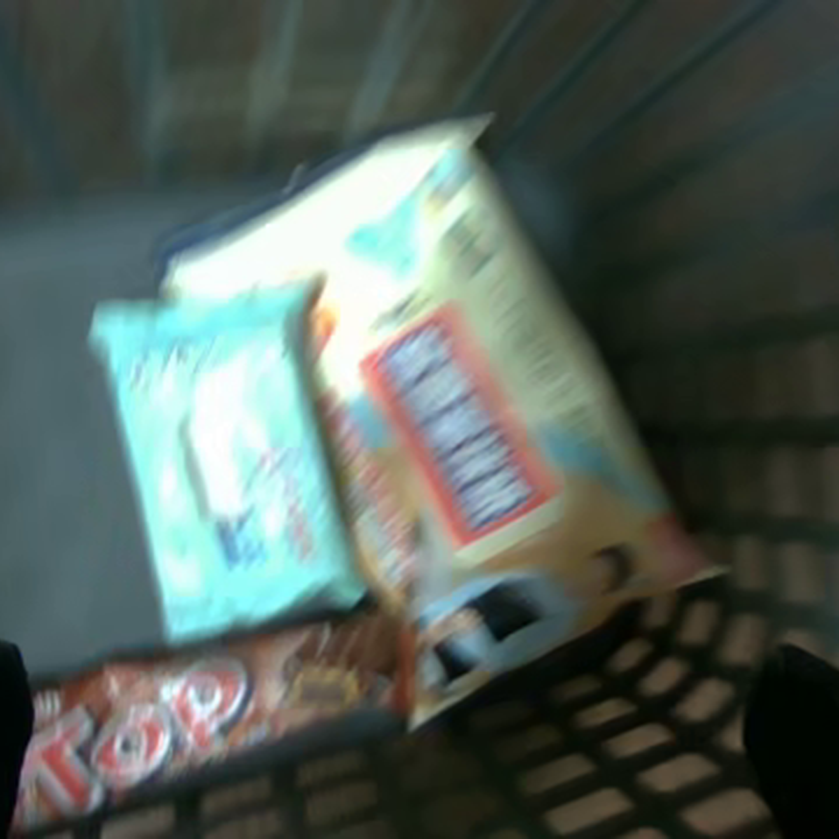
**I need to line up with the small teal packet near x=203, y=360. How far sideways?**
67mm left

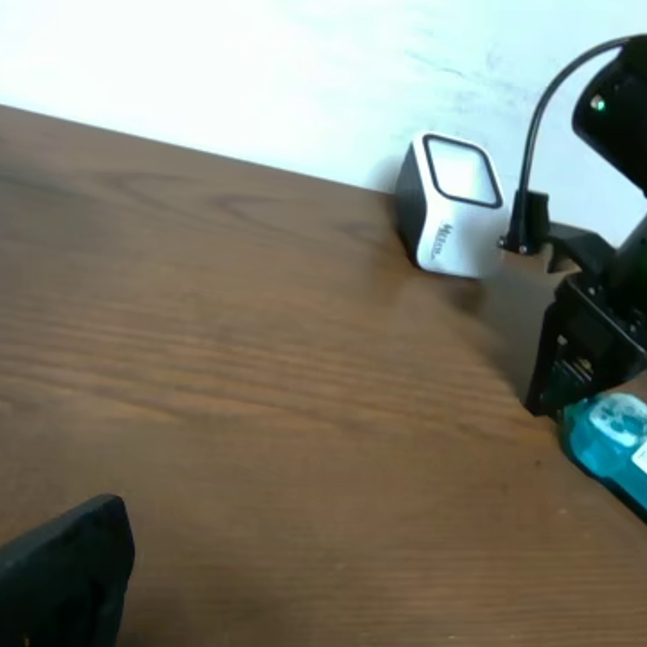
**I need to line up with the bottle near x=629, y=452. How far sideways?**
135mm right

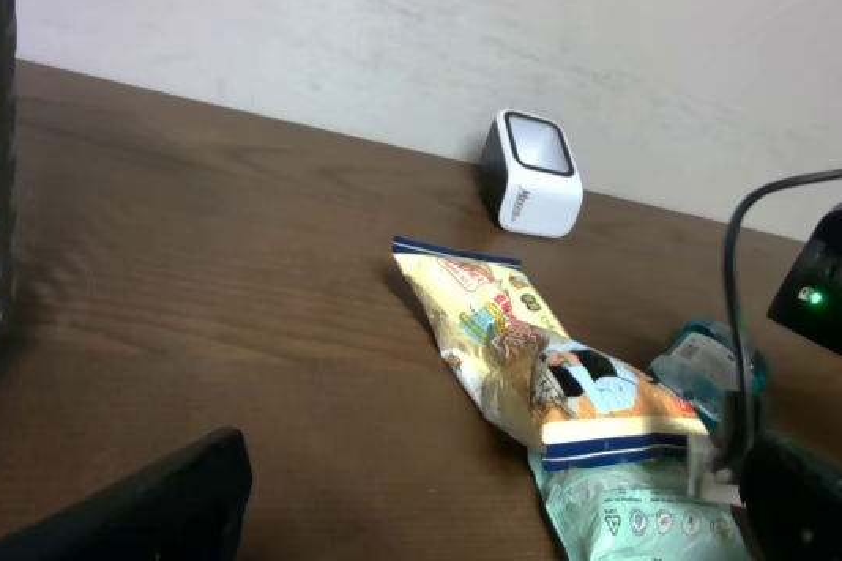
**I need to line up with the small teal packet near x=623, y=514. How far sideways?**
67mm right

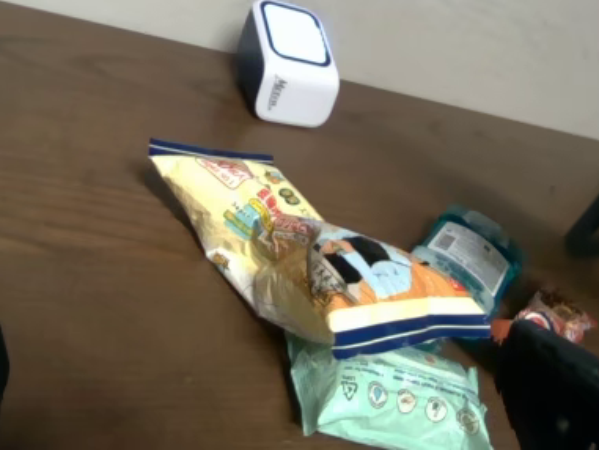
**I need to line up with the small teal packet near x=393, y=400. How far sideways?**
75mm right

